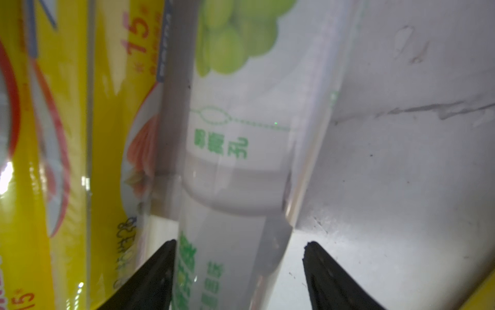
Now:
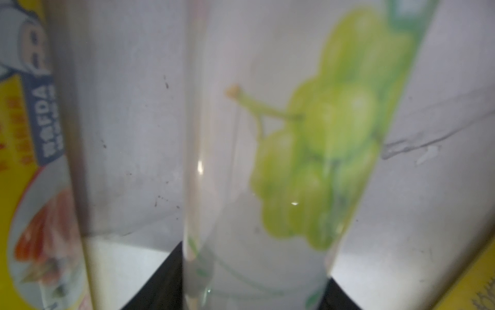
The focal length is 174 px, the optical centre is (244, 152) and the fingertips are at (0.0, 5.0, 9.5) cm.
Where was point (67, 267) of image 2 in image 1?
[148, 187]
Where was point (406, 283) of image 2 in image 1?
[450, 258]
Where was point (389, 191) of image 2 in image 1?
[443, 153]
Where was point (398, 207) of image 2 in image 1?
[451, 171]
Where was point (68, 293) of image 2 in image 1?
[143, 214]
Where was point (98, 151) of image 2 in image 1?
[183, 90]
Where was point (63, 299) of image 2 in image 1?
[140, 216]
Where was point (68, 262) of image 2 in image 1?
[148, 184]
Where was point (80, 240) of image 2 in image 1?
[153, 174]
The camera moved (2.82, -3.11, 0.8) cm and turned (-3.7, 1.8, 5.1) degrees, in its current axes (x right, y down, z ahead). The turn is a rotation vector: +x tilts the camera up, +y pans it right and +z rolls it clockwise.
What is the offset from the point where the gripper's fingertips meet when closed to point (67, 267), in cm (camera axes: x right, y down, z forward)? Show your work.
Same point in image 1: (148, 187)
Lens distortion: small
Without the rotation = (148, 187) rotated by (3.7, -1.8, -5.1) degrees = (145, 185)
Disparity in y = 185 - 267 = -82 px
Pixels from centre = 185 - 152 = 33 px
Depth = (focal length * move down - pixels from centre * move ahead) / disparity = (174 * (-3.11) - 33 * 0.8) / (-82) = (-541.14 - 26.4) / (-82) = -567.54 / (-82) = 6.9 cm
Right of the camera ≈ -7.1 cm
Down from the camera ≈ 4.3 cm
Offset = (right, down, depth) - fingertips = (-7.1, 4.3, 6.9) - (0.0, 5.0, 9.5) = (-7.1, -0.7, -2.6) cm
Is that point where the fingertips would close? no
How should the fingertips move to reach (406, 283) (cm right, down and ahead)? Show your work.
Same point in image 1: (450, 258)
Lens distortion: small
Without the rotation = (450, 258) rotated by (3.7, -1.8, -5.1) degrees = (439, 223)
Disparity in y = 223 - 283 = -60 px
Pixels from centre = 223 - 152 = 71 px
Depth = (focal length * move down - pixels from centre * move ahead) / disparity = (174 * (-3.11) - 71 * 0.8) / (-60) = (-541.14 - 56.8) / (-60) = -597.94 / (-60) = 10.0 cm
Right of the camera ≈ 9.4 cm
Down from the camera ≈ 7.0 cm
Offset = (right, down, depth) - fingertips = (9.4, 7.0, 10.0) - (0.0, 5.0, 9.5) = (9.4, 2.0, 0.5) cm
Is that point where the fingertips would close? no
